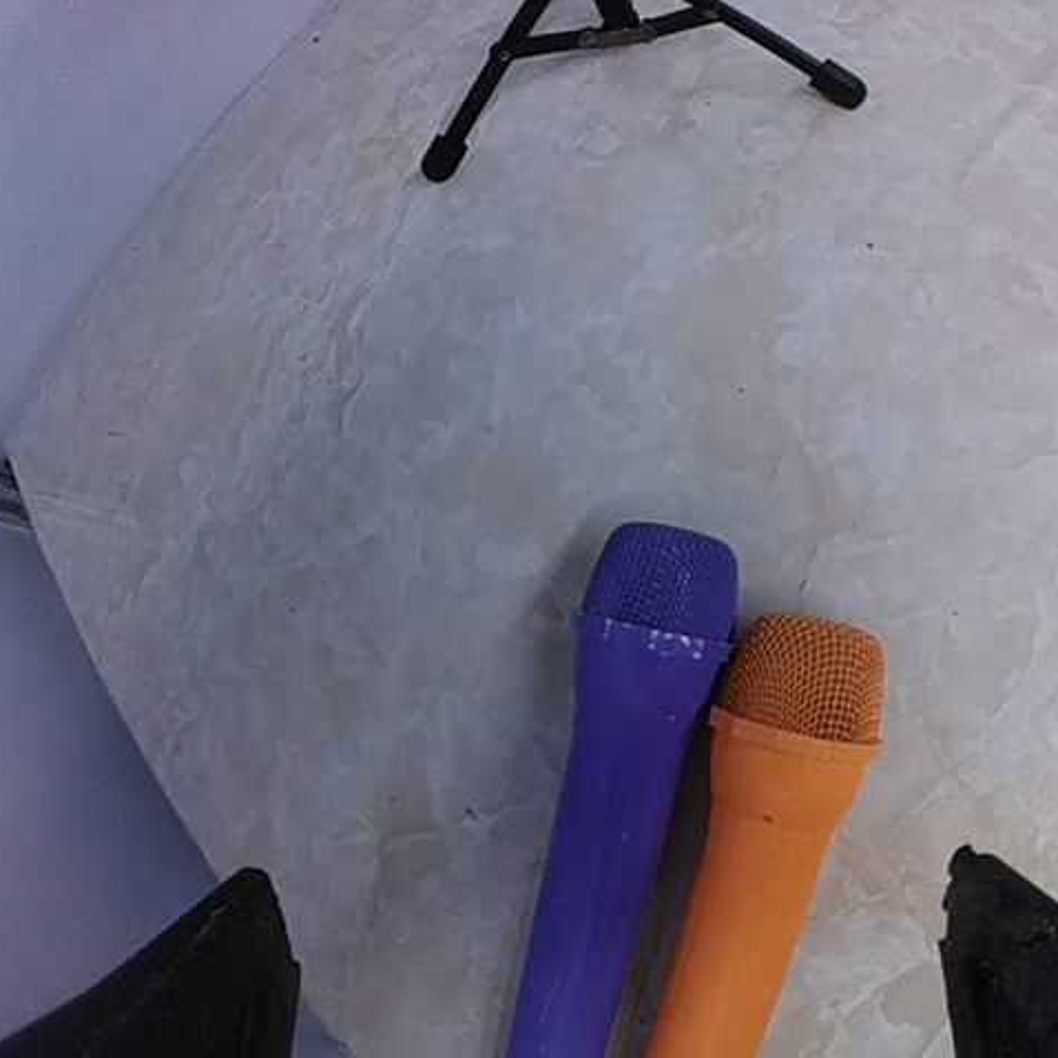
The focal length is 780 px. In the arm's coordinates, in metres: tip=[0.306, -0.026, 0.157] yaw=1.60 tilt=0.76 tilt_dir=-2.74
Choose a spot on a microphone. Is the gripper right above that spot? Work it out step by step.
Microphone: at (656, 616)
Where the gripper would land: (752, 814)
Offset right in the image ≈ -0.023 m
Offset up in the image ≈ 0.054 m
Image right, in the arm's axes = (cos(yaw), sin(yaw)) = (cos(1.60), sin(1.60)) = (-0.029, 1.000)
Image up, in the arm's axes = (-sin(yaw), cos(yaw)) = (-1.000, -0.029)
Move = offset right × image right + offset up × image up = -0.023 × (-0.029, 1.000) + 0.054 × (-1.000, -0.029) = (-0.053, -0.025) m
Goal = tip + move = (0.306, -0.026) + (-0.053, -0.025) = (0.253, -0.051) m
Distance to move = √((-0.053)² + (-0.025)²) = 0.059 m
Lined up (within 0.02 m)? 0.059 ≥ 0.02, so no
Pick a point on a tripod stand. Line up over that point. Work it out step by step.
Tripod stand: at (620, 27)
Where the gripper would land: (752, 814)
Offset right in the image ≈ -0.032 m
Offset up in the image ≈ 0.307 m
Image right, in the arm's axes = (cos(yaw), sin(yaw)) = (cos(1.60), sin(1.60)) = (-0.029, 1.000)
Image up, in the arm's axes = (-sin(yaw), cos(yaw)) = (-1.000, -0.029)
Move = offset right × image right + offset up × image up = -0.032 × (-0.029, 1.000) + 0.307 × (-1.000, -0.029) = (-0.306, -0.041) m
Goal = tip + move = (0.306, -0.026) + (-0.306, -0.041) = (0.000, -0.067) m
Distance to move = √((-0.306)² + (-0.041)²) = 0.309 m
Lined up to begin with (within 0.02 m)? 0.309 ≥ 0.02, so no
